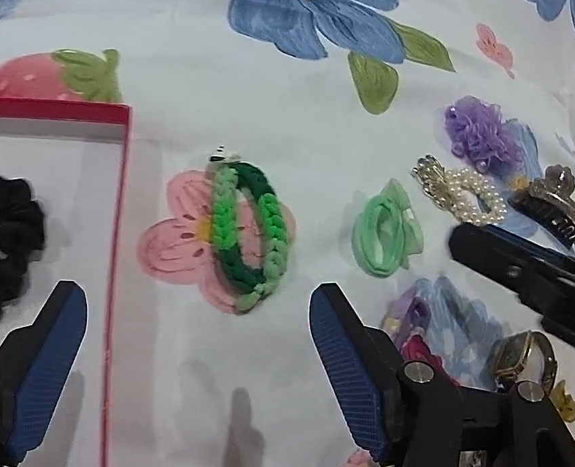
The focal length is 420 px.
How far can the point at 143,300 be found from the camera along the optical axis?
0.189 m

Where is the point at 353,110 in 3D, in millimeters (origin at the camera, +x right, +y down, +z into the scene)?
(51, -89, 296)

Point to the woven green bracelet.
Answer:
[248, 236]

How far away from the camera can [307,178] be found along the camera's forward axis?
0.831 ft

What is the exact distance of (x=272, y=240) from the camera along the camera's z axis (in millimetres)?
215

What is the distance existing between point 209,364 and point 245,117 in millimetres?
153

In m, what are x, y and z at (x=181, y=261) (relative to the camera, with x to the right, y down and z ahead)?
(-0.053, 0.014, 0.205)

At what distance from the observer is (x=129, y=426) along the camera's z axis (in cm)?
15.9

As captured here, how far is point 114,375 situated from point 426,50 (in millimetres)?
408

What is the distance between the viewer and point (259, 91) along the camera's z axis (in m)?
0.270

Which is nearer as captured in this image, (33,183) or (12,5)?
(33,183)

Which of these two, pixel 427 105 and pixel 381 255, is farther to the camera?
pixel 427 105

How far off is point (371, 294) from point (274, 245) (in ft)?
0.216

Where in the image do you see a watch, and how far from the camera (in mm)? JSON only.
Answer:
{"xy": [524, 357], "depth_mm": 233}

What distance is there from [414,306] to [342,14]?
28.0cm

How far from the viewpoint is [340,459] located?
18.5 centimetres

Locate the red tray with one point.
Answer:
(112, 209)

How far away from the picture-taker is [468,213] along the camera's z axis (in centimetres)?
29.1

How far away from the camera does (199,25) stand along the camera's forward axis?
0.907 ft

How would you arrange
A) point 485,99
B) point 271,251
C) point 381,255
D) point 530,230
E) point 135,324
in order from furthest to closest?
point 485,99 → point 530,230 → point 381,255 → point 271,251 → point 135,324
